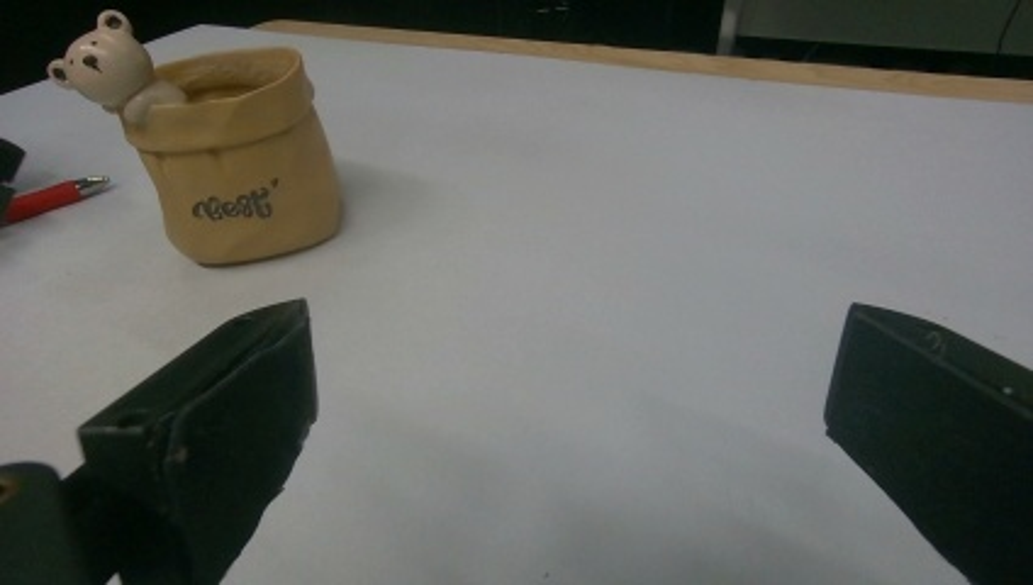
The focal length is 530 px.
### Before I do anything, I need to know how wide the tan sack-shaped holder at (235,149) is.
7.2 cm

